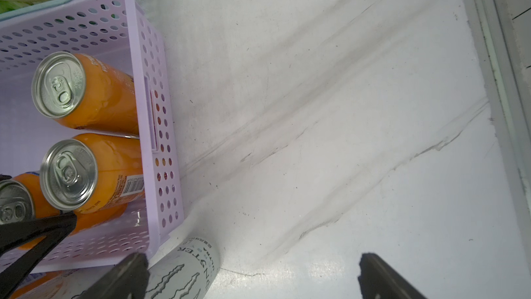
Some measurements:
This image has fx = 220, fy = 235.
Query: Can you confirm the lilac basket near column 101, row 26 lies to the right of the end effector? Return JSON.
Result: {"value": false}
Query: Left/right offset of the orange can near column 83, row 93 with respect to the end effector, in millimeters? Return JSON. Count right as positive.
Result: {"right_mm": -145}
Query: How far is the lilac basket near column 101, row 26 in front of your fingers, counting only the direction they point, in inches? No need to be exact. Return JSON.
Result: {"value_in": 9}
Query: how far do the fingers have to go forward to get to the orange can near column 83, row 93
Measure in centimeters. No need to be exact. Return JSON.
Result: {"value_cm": 12}
